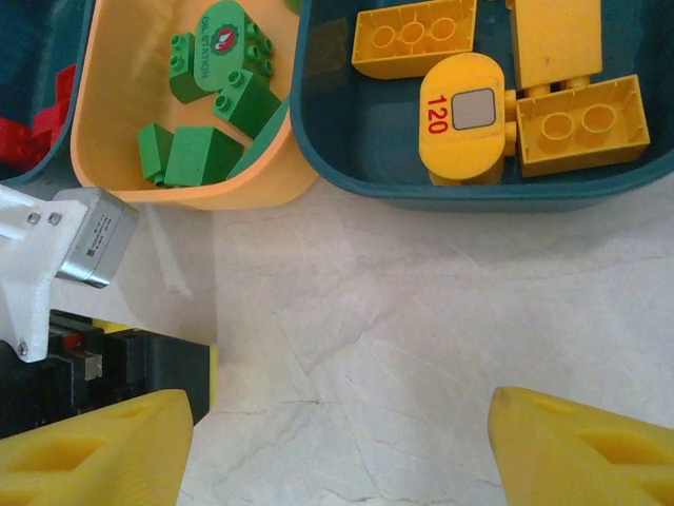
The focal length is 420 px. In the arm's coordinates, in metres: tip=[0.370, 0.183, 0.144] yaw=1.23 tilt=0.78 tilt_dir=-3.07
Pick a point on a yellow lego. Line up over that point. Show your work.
Yellow lego: pixel (401, 41)
Where the gripper would land: (433, 378)
Offset right in the picture ≈ 0.001 m
Offset up in the picture ≈ 0.174 m
Picture right, in the arm's axes = (cos(yaw), sin(yaw)) = (cos(1.23), sin(1.23)) = (0.334, 0.942)
Picture up, in the arm's axes = (-sin(yaw), cos(yaw)) = (-0.942, 0.334)
Move = offset right · picture right + offset up · picture up = 0.001 · (0.334, 0.942) + 0.174 · (-0.942, 0.334) = (-0.164, 0.059) m
New position = tip + move = (0.370, 0.183) + (-0.164, 0.059) = (0.206, 0.242) m
Length of the move = √((-0.164)² + 0.059²) = 0.174 m
Already lined up (within 0.02 m)? 0.174 ≥ 0.02, so no
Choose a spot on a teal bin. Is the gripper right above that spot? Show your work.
Teal bin: pixel (354, 120)
Where the gripper would land: (433, 378)
Offset right in the picture ≈ -0.033 m
Offset up in the picture ≈ 0.143 m
Picture right, in the arm's axes = (cos(yaw), sin(yaw)) = (cos(1.23), sin(1.23)) = (0.334, 0.942)
Picture up, in the arm's axes = (-sin(yaw), cos(yaw)) = (-0.942, 0.334)
Move = offset right · picture right + offset up · picture up = -0.033 · (0.334, 0.942) + 0.143 · (-0.942, 0.334) = (-0.146, 0.017) m
New position = tip + move = (0.370, 0.183) + (-0.146, 0.017) = (0.224, 0.200) m
Length of the move = √((-0.146)² + 0.017²) = 0.147 m
Lined up (within 0.02 m)? 0.147 ≥ 0.02, so no
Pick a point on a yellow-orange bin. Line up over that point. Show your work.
Yellow-orange bin: pixel (124, 95)
Where the gripper would land: (433, 378)
Offset right in the picture ≈ -0.191 m
Offset up in the picture ≈ 0.189 m
Picture right, in the arm's axes = (cos(yaw), sin(yaw)) = (cos(1.23), sin(1.23)) = (0.334, 0.942)
Picture up, in the arm's axes = (-sin(yaw), cos(yaw)) = (-0.942, 0.334)
Move = offset right · picture right + offset up · picture up = -0.191 · (0.334, 0.942) + 0.189 · (-0.942, 0.334) = (-0.242, -0.117) m
New position = tip + move = (0.370, 0.183) + (-0.242, -0.117) = (0.128, 0.066) m
Length of the move = √((-0.242)² + (-0.117)²) = 0.269 m
Already lined up (within 0.02 m)? 0.269 ≥ 0.02, so no
